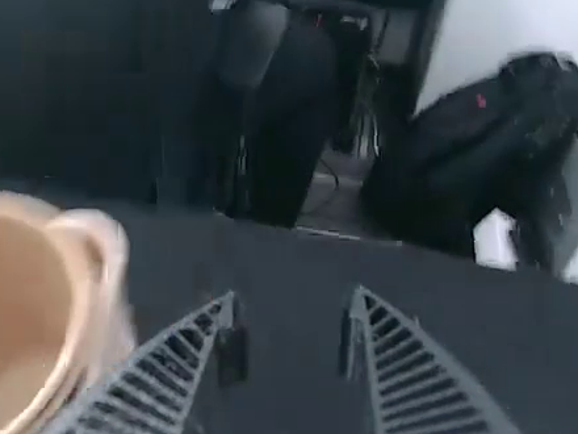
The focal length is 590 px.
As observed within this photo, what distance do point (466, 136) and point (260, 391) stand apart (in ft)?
2.739

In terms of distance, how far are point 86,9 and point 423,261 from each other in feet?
1.332

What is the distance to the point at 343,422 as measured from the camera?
1.028 ft

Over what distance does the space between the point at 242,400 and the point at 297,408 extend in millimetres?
30

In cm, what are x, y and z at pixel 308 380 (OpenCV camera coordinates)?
(1.0, 9.0, 33.0)

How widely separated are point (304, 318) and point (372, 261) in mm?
68

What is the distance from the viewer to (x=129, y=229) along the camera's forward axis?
1.333 feet

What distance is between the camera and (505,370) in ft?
1.115

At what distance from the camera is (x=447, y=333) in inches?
14.01

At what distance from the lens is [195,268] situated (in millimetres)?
384

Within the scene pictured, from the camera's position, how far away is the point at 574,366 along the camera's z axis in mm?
345

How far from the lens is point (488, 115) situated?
1.037 meters

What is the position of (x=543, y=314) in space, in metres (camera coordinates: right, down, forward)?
(0.156, 0.060, 0.369)

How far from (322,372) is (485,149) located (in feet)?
2.639

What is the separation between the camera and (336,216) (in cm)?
129.3

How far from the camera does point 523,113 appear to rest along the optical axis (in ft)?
3.287

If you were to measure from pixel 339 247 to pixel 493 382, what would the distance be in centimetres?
12.8

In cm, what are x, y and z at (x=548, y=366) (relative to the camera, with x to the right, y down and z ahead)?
(14.9, 8.5, 34.4)
